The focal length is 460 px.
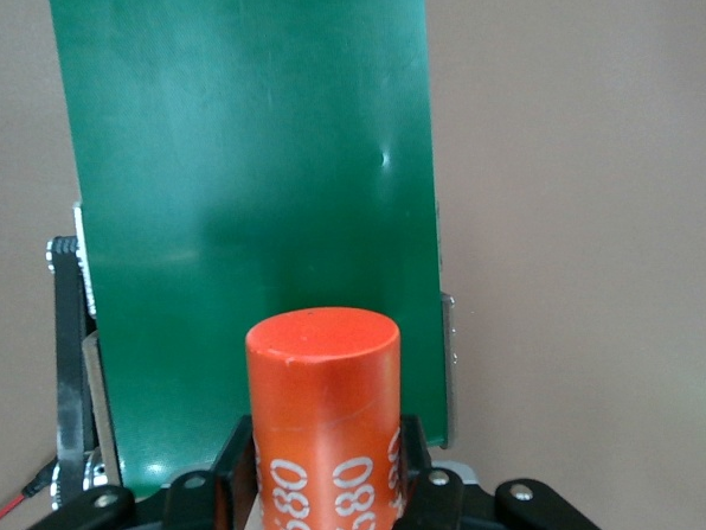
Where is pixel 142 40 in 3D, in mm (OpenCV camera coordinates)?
(-83, -89, 181)

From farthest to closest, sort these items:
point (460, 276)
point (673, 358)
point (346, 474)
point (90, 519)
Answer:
point (673, 358) → point (460, 276) → point (346, 474) → point (90, 519)

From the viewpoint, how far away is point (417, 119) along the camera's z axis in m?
0.203

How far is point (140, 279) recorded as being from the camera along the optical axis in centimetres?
19.1

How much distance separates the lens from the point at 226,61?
0.187 metres

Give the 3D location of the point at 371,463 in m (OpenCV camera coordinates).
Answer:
(0.005, 0.055, 0.128)

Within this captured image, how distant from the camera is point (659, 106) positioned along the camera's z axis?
0.304 m

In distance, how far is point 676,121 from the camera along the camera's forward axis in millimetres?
308

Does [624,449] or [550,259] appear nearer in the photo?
[550,259]

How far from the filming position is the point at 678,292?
322mm

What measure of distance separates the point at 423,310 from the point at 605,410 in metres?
0.202

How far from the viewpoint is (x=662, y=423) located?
333 mm

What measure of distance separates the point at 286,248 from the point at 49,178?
144mm

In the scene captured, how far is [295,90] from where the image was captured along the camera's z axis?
0.193 meters

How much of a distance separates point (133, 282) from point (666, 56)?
0.353 metres

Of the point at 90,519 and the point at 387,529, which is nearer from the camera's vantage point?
the point at 90,519

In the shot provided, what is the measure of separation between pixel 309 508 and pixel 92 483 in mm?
129

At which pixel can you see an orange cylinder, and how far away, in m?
(322,427), 0.122 m
